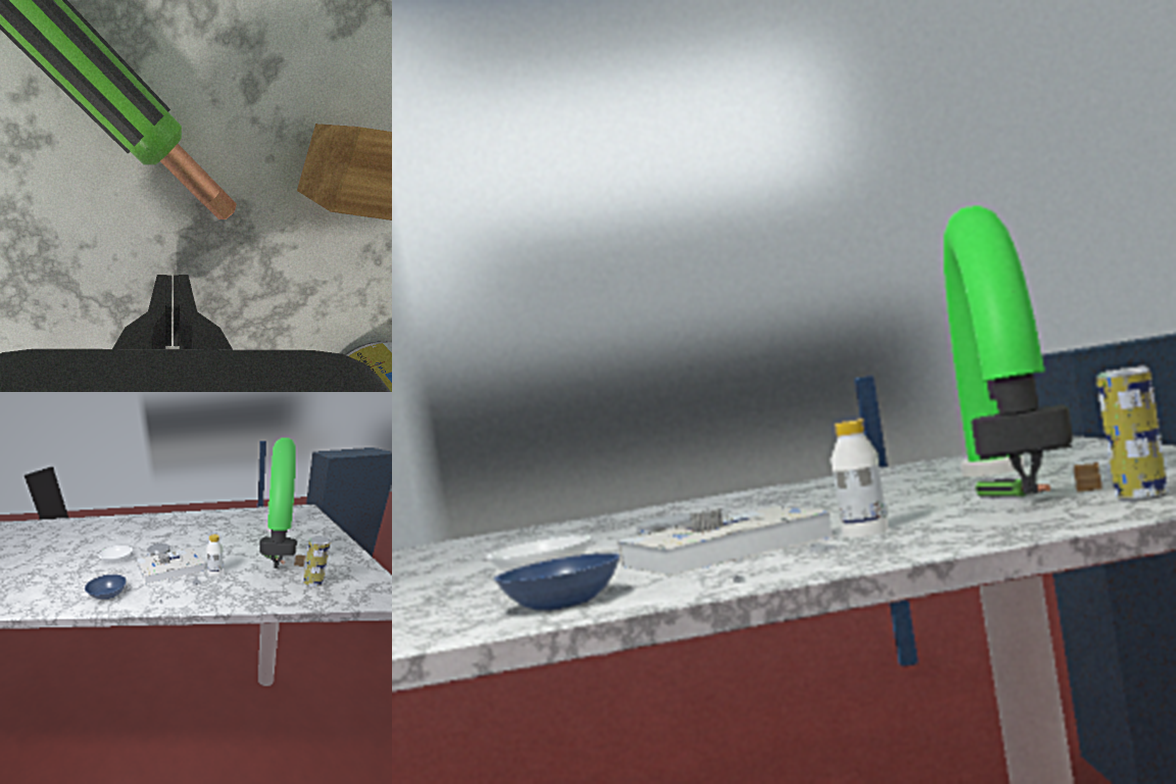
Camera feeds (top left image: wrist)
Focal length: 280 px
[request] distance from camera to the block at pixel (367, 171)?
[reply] approximately 94 mm
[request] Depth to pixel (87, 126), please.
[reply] approximately 109 mm
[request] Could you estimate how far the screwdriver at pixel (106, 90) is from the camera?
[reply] approximately 87 mm
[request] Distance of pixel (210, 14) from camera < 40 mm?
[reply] no
